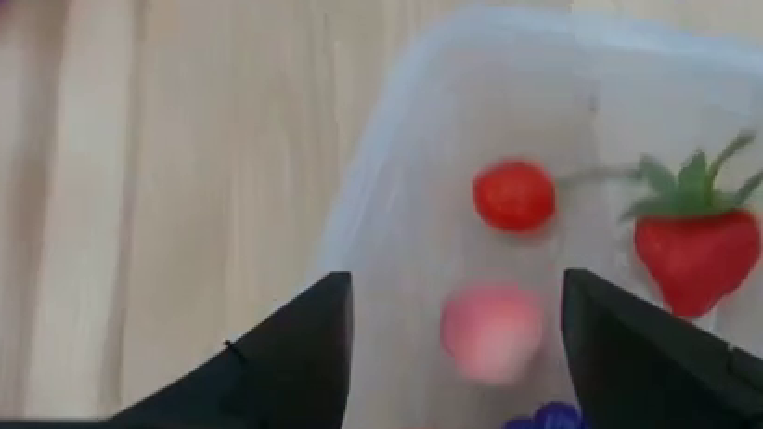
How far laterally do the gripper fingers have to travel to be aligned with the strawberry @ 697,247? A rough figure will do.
That's 7 centimetres to the right.
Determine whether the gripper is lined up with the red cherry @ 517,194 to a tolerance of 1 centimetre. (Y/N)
N
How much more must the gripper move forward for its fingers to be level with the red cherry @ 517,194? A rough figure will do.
Looks like 7 centimetres.
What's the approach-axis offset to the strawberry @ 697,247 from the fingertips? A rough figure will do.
About 4 centimetres, forward only.
